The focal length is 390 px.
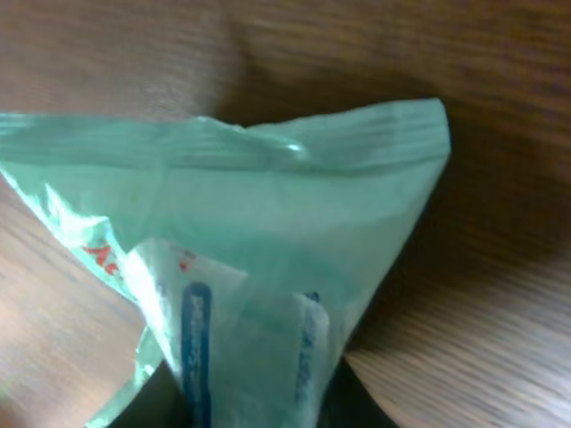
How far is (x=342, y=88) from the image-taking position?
0.071 metres

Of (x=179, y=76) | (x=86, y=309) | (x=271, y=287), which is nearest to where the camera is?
(x=271, y=287)

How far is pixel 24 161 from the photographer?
3.03 inches

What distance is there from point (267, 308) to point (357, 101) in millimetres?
40

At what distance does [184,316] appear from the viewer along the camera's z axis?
0.204 feet

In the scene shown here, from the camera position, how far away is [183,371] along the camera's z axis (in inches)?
2.46

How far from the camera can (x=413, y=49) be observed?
6.3cm

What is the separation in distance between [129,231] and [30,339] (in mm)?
192

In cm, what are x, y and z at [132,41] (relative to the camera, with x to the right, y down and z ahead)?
(-3.7, -4.2, 9.0)

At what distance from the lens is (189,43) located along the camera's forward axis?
3.27 inches

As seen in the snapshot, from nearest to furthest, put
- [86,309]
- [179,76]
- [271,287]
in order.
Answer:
1. [271,287]
2. [179,76]
3. [86,309]

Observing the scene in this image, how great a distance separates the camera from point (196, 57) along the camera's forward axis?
0.084 meters

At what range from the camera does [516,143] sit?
0.062 metres

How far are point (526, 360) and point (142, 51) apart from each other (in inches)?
4.10

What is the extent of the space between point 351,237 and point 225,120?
3.9 centimetres

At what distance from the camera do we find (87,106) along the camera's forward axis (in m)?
0.107

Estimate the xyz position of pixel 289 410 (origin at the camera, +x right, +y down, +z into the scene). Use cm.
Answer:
(0.1, 3.3, 6.5)

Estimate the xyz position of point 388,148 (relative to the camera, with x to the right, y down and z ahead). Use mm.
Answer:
(17, -11, 67)

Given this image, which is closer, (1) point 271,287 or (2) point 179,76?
(1) point 271,287

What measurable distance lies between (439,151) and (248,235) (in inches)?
1.38

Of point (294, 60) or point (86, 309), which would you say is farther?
point (86, 309)

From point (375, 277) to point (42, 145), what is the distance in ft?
0.239
